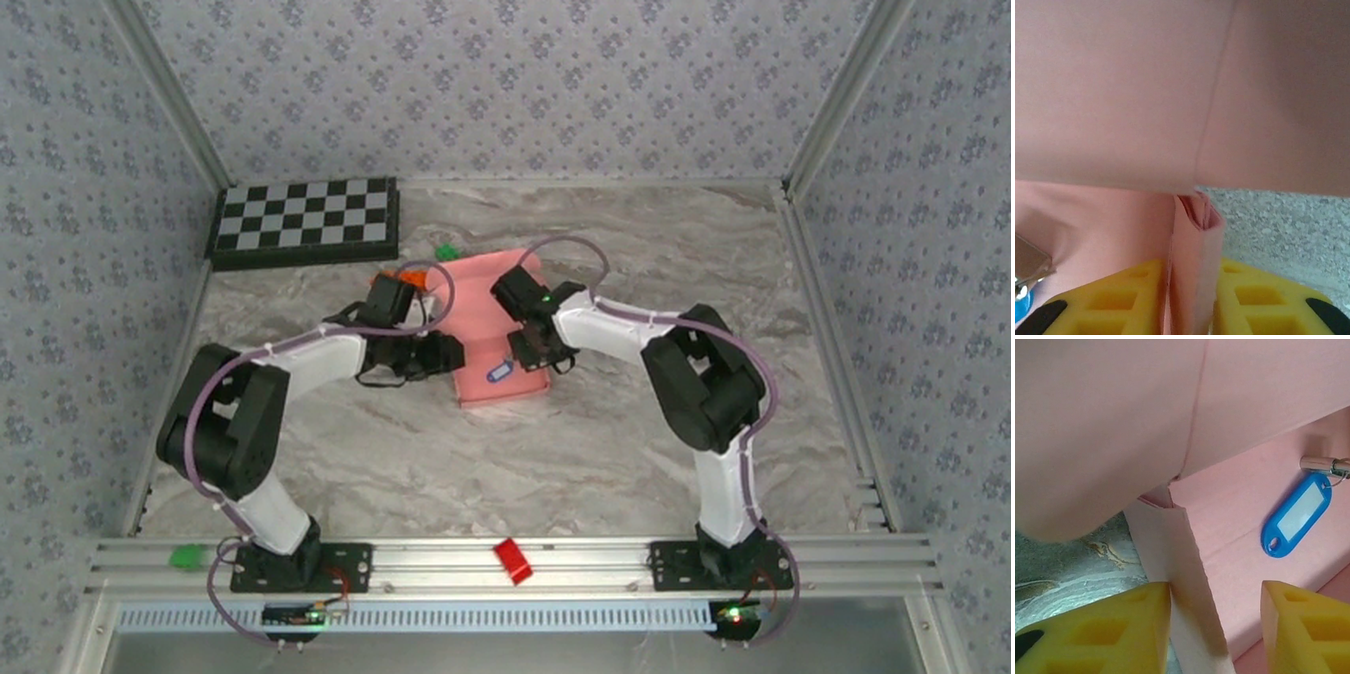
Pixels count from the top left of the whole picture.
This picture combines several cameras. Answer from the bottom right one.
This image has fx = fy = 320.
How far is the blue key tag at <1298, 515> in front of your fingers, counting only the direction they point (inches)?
roughly 2.5 in
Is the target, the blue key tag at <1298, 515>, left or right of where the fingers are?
right
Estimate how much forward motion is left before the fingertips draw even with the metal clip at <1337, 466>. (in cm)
roughly 6.5 cm
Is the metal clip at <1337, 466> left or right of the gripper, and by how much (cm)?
5.5 cm to the right
